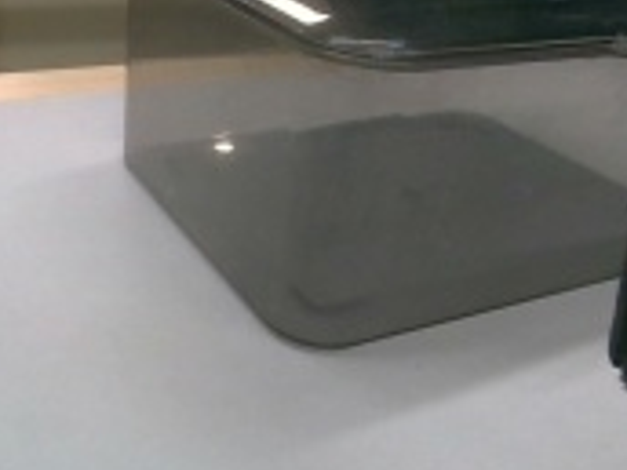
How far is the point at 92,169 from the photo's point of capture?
34.4 cm

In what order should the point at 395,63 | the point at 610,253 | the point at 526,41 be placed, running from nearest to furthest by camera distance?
the point at 395,63, the point at 526,41, the point at 610,253

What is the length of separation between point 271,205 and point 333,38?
0.060m

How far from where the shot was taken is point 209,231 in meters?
0.290

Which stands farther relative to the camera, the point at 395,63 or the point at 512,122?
the point at 512,122

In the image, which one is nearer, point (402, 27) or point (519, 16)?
point (402, 27)

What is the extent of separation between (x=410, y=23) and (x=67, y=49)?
147.5cm

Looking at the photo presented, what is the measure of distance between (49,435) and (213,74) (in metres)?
0.129

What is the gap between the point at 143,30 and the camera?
1.012ft

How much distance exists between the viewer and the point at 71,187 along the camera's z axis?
1.070ft

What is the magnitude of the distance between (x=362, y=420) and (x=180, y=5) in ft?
0.502

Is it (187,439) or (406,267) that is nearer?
(187,439)

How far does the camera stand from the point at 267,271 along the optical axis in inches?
10.21

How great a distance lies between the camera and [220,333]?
0.259 metres

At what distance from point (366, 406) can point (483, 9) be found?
12.4 cm

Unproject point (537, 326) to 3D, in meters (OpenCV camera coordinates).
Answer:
(0.075, 0.031, 0.296)

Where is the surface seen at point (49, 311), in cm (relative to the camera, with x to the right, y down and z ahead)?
(-8.7, 2.6, 25.2)

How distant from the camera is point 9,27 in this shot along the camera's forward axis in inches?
57.56

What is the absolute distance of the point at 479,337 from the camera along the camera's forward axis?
0.284m

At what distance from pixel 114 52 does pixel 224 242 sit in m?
1.453

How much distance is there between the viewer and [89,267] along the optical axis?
27.8cm

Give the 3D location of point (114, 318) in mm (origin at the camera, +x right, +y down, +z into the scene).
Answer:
(-66, 28, 256)

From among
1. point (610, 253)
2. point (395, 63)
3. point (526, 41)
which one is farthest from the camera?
point (610, 253)
